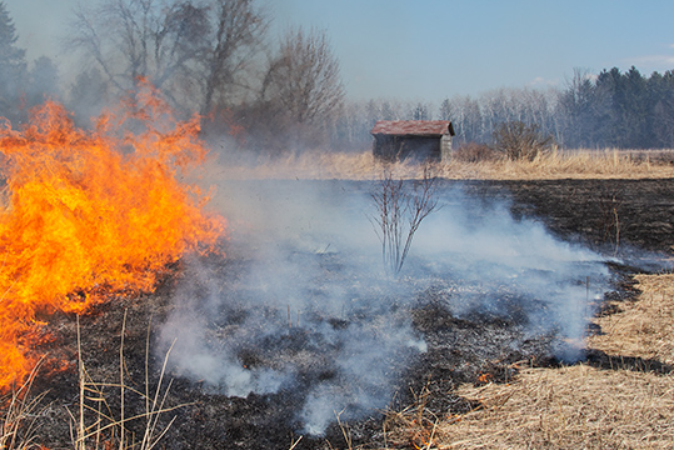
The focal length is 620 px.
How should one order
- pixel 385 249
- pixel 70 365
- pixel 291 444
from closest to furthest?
pixel 291 444 → pixel 70 365 → pixel 385 249

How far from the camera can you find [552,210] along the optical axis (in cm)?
1375

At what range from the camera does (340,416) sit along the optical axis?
13.5 ft

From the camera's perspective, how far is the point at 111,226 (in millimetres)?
7077

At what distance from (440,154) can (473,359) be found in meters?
21.3

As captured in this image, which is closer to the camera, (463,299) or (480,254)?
(463,299)

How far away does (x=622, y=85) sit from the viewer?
80.6 metres

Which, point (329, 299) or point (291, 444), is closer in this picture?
point (291, 444)

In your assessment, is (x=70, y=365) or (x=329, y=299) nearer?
(x=70, y=365)

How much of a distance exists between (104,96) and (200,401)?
14.4 metres

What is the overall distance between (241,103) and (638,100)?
63856 millimetres

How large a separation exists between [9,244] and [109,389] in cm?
248

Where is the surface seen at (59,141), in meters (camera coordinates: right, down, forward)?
(-3.44, -1.02, 7.30)

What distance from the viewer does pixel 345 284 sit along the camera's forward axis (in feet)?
23.1

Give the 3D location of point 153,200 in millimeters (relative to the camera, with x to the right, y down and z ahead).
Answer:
(-2379, -313, 7810)

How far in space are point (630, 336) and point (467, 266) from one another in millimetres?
2668

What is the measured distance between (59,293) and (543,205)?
1136cm

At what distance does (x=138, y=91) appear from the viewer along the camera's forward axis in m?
21.6

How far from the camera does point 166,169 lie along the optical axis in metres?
7.93

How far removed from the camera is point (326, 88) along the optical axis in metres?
30.5

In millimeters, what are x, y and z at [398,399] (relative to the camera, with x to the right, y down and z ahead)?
(390, 1168, 4400)

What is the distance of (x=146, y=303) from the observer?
20.2 feet

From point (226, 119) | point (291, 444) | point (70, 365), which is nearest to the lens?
point (291, 444)
